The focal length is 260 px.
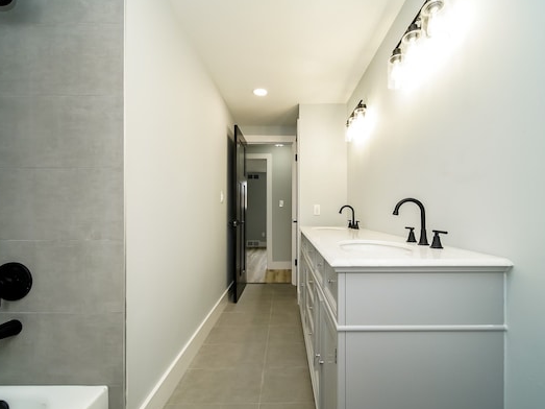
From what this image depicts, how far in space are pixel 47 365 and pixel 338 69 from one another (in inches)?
111

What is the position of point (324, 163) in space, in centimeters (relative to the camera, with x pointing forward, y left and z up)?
(311, -64, 49)

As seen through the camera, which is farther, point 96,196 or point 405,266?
point 96,196

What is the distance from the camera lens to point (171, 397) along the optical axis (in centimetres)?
154

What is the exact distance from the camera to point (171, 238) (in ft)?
5.43

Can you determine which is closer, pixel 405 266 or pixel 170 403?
pixel 405 266

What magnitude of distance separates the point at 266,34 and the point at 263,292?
2899 mm

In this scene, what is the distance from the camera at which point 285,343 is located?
2101 millimetres

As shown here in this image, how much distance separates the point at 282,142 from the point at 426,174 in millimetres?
2767

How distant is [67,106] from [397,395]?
5.60ft

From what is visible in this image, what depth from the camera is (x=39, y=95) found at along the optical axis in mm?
1204

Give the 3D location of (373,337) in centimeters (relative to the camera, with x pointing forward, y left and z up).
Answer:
(82, -33, -43)

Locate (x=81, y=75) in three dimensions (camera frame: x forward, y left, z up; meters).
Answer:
(1.20, 0.83, 0.56)

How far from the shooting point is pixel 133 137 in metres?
1.26

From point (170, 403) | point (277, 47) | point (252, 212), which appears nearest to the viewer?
point (170, 403)

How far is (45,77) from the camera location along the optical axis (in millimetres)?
1204

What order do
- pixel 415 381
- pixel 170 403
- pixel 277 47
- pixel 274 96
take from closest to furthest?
pixel 415 381
pixel 170 403
pixel 277 47
pixel 274 96

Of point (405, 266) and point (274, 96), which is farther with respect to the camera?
point (274, 96)

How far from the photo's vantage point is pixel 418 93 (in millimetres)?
1435

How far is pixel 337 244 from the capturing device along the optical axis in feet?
4.32

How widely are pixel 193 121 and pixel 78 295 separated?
1.41 m

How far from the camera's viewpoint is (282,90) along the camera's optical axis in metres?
2.84

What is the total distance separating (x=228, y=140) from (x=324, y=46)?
1.72 m
